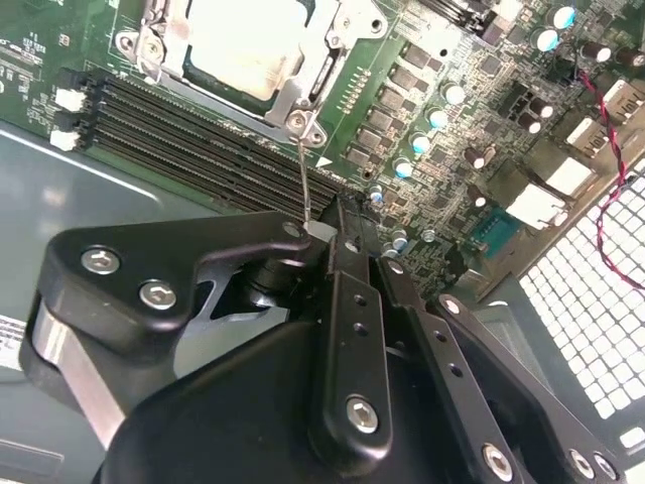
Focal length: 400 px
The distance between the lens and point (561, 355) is 6 in.
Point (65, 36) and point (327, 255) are 6 in apart.
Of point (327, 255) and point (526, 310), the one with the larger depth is point (526, 310).
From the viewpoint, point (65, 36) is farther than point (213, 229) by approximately 3 in.
